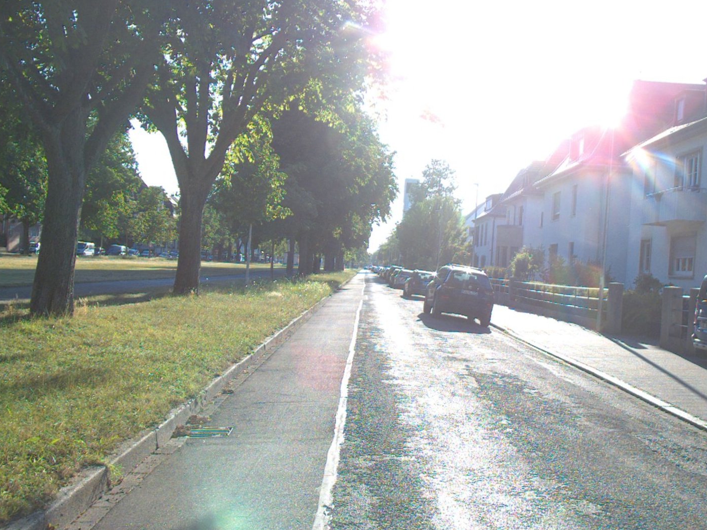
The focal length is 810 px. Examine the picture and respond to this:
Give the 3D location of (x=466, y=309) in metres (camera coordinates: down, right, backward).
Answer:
(1.31, 3.45, -24.71)

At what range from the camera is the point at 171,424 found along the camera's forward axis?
769cm

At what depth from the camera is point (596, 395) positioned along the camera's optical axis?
11528mm

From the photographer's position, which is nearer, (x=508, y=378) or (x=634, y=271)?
(x=508, y=378)

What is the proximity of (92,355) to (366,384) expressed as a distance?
12.0ft

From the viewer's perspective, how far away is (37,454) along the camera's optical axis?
226 inches

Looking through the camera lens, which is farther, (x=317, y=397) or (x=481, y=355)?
(x=481, y=355)

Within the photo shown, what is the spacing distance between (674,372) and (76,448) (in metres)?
12.5

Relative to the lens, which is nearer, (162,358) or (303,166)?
(162,358)

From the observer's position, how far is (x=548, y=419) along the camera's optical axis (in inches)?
351

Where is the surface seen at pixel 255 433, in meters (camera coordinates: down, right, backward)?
(1.56, -0.95, -7.93)

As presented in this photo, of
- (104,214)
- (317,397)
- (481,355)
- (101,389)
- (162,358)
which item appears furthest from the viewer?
(104,214)

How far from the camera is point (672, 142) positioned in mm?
31591

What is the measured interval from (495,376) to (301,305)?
15.2 m

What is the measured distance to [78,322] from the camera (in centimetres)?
1326

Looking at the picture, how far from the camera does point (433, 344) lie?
1716 centimetres

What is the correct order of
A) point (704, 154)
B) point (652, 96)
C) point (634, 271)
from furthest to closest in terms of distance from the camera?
point (652, 96)
point (634, 271)
point (704, 154)

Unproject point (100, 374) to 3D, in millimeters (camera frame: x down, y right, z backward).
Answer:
(1184, -2887, -9360)

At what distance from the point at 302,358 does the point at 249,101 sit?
33.4ft

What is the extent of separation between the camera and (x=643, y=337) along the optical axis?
23.0m

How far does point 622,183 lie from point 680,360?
28927 millimetres

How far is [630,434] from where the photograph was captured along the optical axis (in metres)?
8.50

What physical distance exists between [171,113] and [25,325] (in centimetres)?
1109
